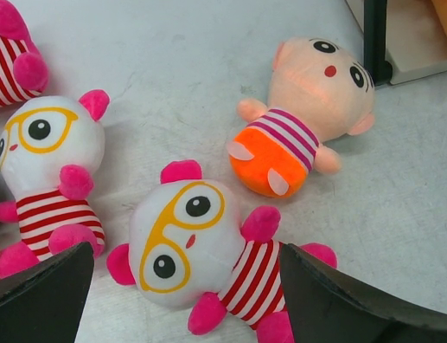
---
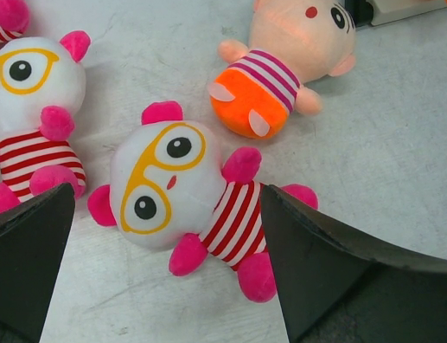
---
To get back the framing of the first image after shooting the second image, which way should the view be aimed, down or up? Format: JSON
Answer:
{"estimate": "up"}
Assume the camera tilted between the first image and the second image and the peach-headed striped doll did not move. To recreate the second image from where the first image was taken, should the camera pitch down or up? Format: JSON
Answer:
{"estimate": "down"}
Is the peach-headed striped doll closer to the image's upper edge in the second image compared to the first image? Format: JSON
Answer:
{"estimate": "yes"}
